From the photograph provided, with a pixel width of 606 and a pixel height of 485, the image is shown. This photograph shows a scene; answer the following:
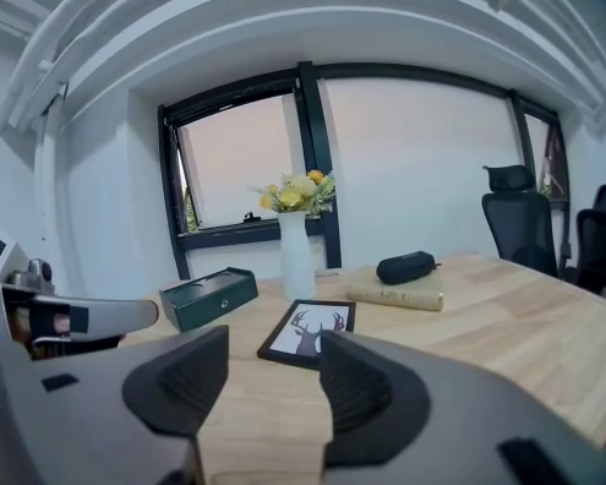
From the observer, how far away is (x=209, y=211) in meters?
1.127

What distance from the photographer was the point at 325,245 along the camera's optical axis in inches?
38.44

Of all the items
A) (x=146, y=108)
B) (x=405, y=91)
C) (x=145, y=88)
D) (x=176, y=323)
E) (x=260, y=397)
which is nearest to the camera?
(x=260, y=397)

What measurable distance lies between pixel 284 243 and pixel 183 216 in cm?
89.5

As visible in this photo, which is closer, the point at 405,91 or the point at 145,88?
the point at 145,88

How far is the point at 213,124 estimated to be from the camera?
3.183 ft

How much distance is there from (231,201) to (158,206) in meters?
0.446

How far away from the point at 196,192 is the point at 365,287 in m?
1.169

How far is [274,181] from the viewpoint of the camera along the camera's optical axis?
3.538 ft

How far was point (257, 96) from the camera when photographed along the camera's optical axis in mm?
848

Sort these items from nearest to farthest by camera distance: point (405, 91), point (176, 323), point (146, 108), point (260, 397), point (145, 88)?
point (260, 397)
point (176, 323)
point (145, 88)
point (146, 108)
point (405, 91)

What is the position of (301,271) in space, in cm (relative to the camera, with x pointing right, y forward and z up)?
(-0.3, 47.0, -7.4)

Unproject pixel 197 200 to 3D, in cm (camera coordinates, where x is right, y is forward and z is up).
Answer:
(-70.3, 110.8, 28.8)

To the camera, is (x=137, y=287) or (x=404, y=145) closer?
(x=137, y=287)

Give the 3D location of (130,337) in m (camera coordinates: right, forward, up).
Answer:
(-0.409, 0.306, -0.235)

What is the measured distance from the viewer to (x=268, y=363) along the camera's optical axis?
0.273 metres

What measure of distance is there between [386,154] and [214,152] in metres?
1.020

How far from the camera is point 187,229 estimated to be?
104.9 centimetres

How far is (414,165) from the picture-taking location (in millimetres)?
941

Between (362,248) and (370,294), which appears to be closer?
(370,294)

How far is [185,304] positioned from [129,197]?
0.716 meters

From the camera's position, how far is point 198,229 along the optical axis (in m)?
1.089

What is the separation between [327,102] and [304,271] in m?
0.963
